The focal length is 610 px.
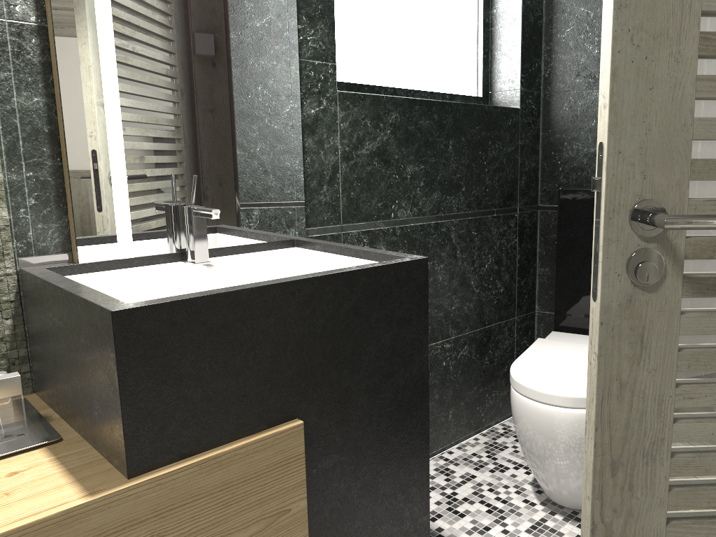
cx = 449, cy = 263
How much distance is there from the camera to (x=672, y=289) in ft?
3.38

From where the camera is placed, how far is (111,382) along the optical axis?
1.13 metres

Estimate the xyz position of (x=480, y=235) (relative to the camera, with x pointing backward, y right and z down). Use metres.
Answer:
(-2.78, 0.14, -0.13)

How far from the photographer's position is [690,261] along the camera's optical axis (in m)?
1.04

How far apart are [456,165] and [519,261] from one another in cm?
67

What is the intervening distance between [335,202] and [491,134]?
2.97ft

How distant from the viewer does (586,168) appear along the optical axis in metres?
2.95

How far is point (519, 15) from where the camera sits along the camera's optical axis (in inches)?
111

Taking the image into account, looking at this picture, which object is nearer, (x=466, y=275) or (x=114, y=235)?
(x=114, y=235)

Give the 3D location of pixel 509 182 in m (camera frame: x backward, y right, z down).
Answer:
(-2.89, 0.28, -0.38)

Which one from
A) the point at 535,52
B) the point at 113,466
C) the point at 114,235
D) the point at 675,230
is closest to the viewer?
the point at 675,230

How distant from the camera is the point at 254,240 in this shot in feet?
6.22

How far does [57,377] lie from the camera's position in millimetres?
1378

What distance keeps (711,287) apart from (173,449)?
1.05m

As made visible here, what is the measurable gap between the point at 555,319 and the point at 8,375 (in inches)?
84.7

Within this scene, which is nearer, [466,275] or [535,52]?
[466,275]

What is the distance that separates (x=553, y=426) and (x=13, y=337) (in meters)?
1.57

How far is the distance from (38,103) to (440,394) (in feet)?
5.99

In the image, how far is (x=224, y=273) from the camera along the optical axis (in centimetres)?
171

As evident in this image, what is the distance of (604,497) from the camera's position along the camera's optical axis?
3.57 ft

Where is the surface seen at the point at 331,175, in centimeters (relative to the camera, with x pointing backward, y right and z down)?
(-214, -41, -31)

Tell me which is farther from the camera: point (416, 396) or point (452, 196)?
point (452, 196)

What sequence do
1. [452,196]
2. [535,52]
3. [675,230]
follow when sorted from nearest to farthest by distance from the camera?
1. [675,230]
2. [452,196]
3. [535,52]
